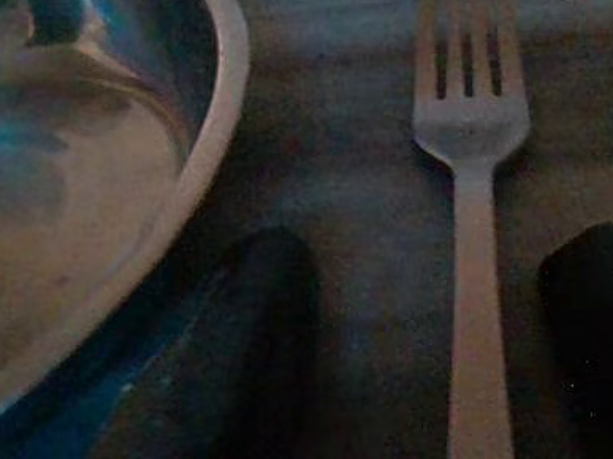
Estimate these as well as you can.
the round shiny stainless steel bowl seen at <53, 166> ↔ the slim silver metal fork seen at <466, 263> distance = 9.9 cm
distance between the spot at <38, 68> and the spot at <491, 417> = 14.3 cm
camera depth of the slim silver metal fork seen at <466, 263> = 10.0 cm
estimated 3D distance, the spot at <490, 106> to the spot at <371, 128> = 2.4 cm
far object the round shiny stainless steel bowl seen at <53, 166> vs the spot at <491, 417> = the round shiny stainless steel bowl seen at <53, 166>
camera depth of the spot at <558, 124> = 11.4 cm
